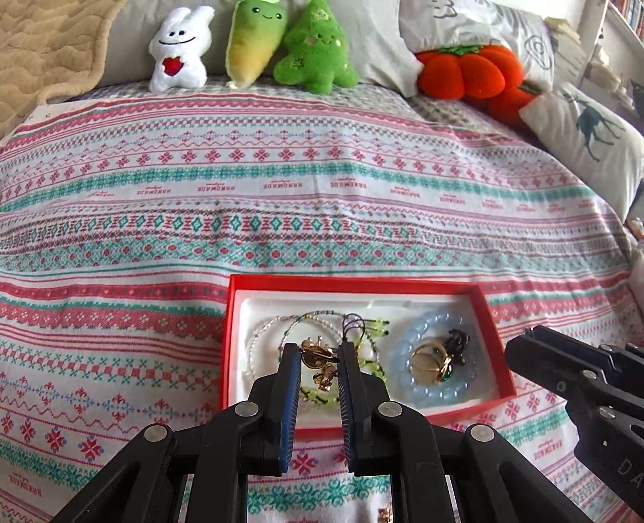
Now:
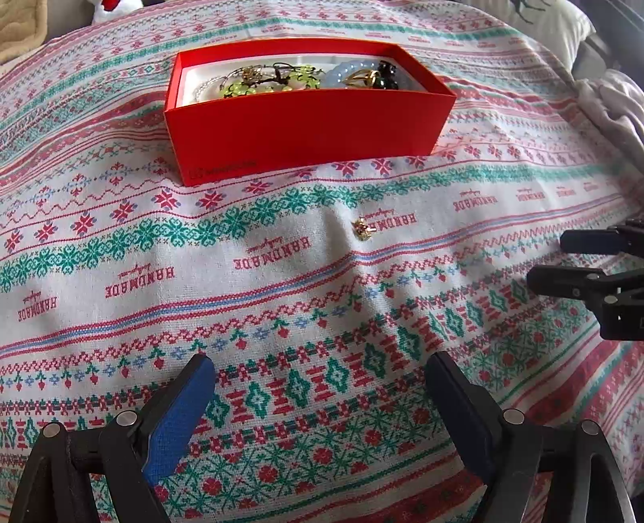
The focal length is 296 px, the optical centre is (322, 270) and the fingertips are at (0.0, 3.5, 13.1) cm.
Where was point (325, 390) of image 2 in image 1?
out of view
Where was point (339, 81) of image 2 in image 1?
[407, 361]
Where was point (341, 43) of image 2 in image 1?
[421, 285]
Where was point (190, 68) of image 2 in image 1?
[245, 295]
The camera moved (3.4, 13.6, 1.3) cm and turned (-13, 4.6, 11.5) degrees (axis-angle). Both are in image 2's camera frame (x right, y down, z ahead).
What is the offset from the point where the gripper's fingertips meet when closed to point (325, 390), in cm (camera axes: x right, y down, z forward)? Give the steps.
Same point in image 1: out of view, so can't triangulate
Estimated depth: about 11.7 cm
Right of the camera: about 0.1 cm
Down from the camera: about 5.0 cm
Offset = (right, down, depth) - fingertips = (0.1, 5.0, 11.7) - (0.0, 3.5, 13.1) = (0.1, 1.5, -1.4) cm
Between the fingers? maybe
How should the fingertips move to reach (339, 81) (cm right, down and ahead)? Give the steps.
Same point in image 1: (407, 361)
Lens distortion: too large to triangulate
Estimated depth: about 17.1 cm
Right of the camera: about 1.2 cm
Down from the camera: about -12.9 cm
Offset = (right, down, depth) - fingertips = (1.2, -12.9, 17.1) - (0.0, 3.5, 13.1) = (1.2, -16.4, 4.0) cm
Between the fingers? no
